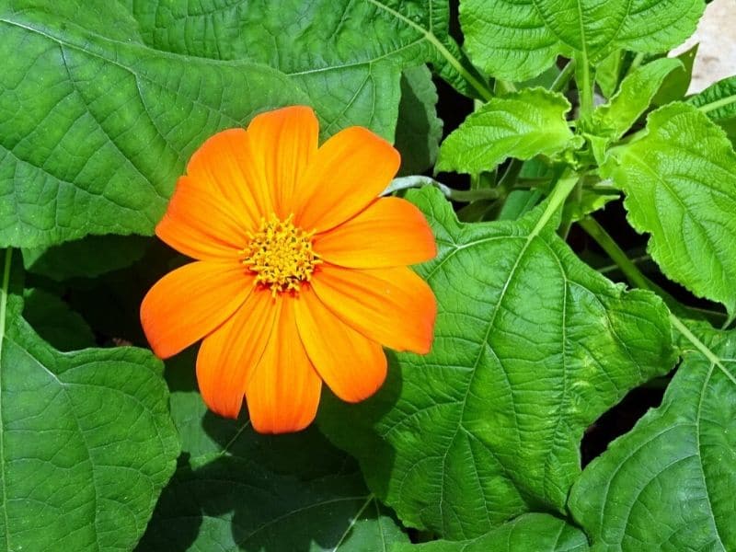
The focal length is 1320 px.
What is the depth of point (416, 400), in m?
0.327
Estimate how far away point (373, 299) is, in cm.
29.5
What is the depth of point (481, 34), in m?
0.336
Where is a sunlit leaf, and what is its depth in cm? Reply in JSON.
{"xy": [508, 132], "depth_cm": 33.4}
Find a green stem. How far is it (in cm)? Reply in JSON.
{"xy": [643, 283], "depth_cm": 36.7}
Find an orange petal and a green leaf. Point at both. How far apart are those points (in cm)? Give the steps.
Orange petal: at (283, 380), depth ≈ 29.4 cm
Green leaf: at (499, 376), depth ≈ 32.1 cm
Gap across the image ≈ 5.1 cm
Depth gap = 32.1 − 29.4 = 2.7 cm
Straight-line distance = √(gap across the image² + depth gap²) = √(5.1² + 2.7²) = 5.8 cm
